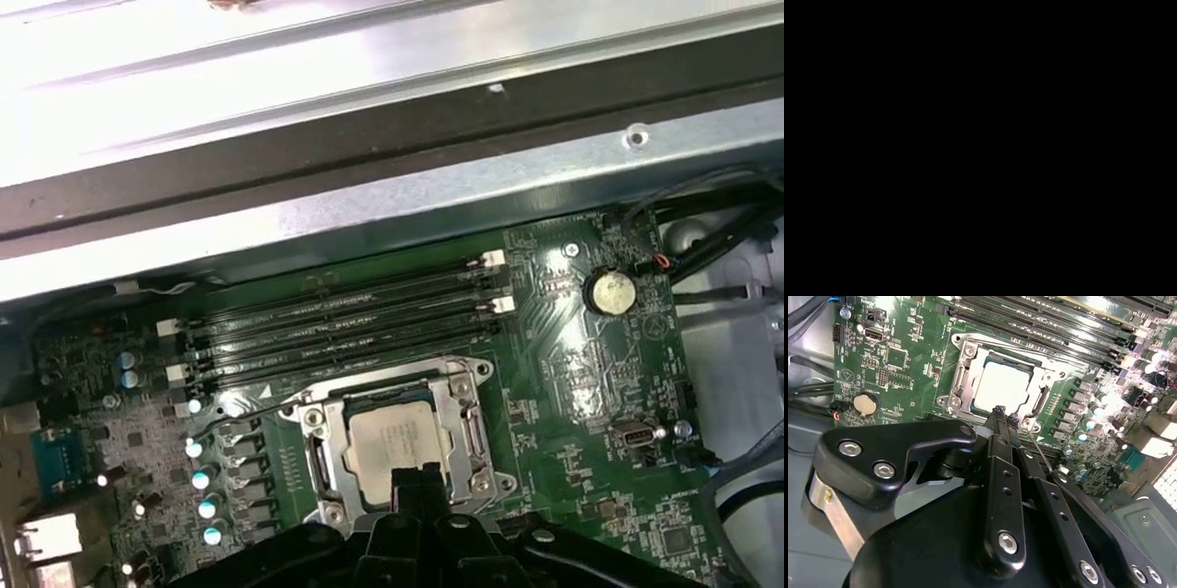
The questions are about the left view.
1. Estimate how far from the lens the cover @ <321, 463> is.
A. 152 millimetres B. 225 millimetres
B
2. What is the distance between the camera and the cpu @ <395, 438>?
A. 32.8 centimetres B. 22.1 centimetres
B
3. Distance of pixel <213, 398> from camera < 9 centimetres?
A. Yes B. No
B
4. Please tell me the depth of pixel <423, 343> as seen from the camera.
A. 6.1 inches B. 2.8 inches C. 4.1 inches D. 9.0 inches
D
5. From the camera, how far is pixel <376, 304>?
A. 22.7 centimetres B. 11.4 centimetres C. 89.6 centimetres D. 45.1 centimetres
A
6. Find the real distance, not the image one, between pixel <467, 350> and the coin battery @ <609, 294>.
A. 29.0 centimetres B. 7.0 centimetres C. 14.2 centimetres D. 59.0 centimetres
B
